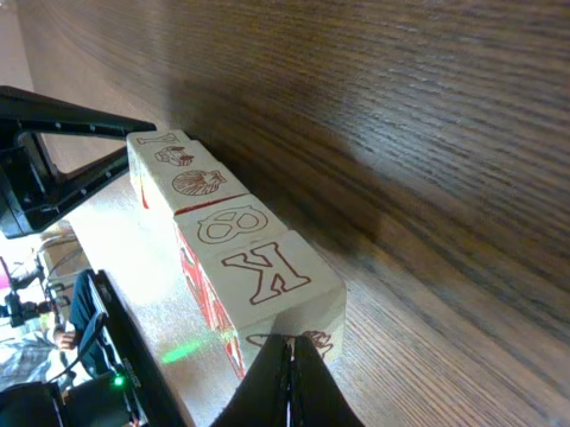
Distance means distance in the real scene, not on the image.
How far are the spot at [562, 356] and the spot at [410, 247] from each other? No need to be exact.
4 cm

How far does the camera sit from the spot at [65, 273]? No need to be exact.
207 cm

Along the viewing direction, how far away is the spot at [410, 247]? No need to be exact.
11 cm

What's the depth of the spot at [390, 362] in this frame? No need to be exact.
13 cm

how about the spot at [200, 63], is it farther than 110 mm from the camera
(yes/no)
Yes

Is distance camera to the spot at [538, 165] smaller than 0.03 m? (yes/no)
No

